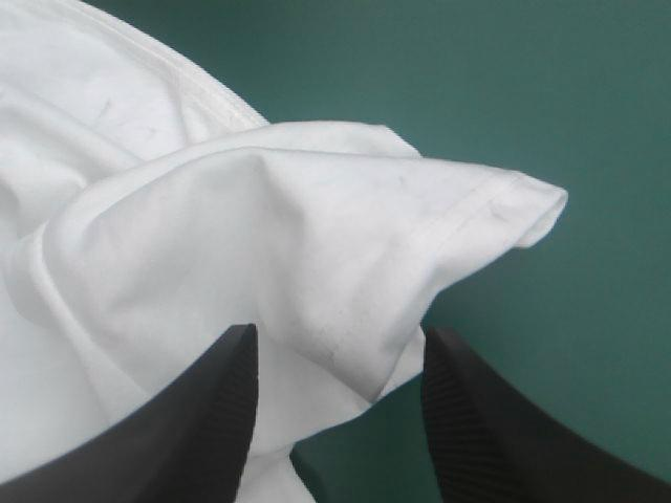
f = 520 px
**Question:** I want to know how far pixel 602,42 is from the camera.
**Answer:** Roughly 199 millimeters.

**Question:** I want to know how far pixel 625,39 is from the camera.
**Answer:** Roughly 198 millimeters.

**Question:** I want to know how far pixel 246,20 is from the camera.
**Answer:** Roughly 211 millimeters.

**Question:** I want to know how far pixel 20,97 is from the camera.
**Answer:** Roughly 192 millimeters.

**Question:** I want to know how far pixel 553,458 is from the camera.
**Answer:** Roughly 70 millimeters.

